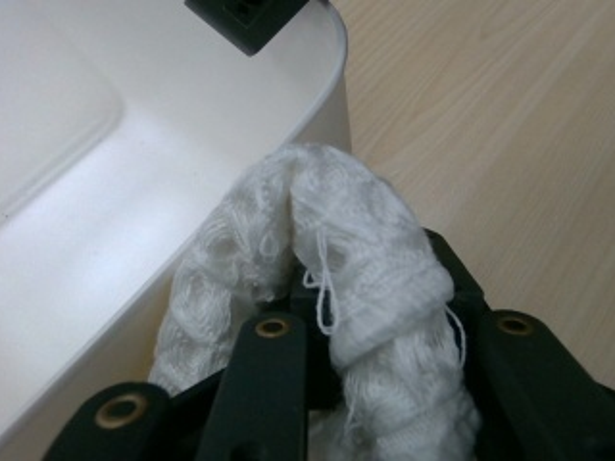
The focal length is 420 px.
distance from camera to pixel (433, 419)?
6.4 centimetres
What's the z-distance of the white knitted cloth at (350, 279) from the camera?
7.5 centimetres
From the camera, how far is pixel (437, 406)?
6.5 centimetres
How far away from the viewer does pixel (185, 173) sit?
28.4 centimetres
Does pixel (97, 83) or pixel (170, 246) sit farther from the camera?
Pixel (97, 83)
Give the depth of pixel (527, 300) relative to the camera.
20.5 centimetres
